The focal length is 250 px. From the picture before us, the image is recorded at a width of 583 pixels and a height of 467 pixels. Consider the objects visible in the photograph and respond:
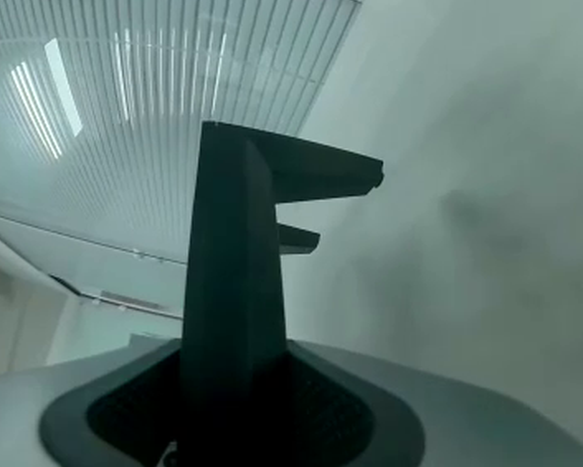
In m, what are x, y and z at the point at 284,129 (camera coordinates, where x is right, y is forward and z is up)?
(-0.009, 0.500, 0.217)

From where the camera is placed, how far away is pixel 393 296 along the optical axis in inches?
7.59

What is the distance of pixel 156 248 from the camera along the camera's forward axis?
93.9cm

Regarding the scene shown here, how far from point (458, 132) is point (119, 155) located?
680mm

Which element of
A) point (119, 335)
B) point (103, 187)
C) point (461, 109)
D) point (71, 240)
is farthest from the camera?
point (119, 335)

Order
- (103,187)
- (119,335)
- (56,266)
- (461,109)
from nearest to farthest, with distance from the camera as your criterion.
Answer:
(461,109), (103,187), (56,266), (119,335)

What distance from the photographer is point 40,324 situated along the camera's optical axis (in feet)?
4.844

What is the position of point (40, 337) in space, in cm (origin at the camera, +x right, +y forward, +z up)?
(-215.9, 144.6, -97.8)

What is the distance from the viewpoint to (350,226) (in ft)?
0.872

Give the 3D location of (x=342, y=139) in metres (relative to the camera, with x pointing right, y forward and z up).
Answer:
(0.066, 0.305, 0.117)

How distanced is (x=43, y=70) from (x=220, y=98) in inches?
15.63

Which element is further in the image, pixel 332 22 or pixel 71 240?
pixel 71 240

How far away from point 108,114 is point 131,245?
2.156 feet

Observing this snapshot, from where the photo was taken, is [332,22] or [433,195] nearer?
[433,195]

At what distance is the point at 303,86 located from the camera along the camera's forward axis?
42.1cm

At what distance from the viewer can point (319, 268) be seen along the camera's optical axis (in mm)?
317

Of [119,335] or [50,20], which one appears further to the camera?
[119,335]

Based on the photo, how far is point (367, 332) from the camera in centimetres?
21.3

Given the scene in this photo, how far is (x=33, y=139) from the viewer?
0.433m

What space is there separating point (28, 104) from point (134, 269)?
0.977 meters

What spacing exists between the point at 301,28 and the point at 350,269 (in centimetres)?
36.8

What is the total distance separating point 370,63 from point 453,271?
0.237 metres

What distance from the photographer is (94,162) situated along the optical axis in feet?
1.758
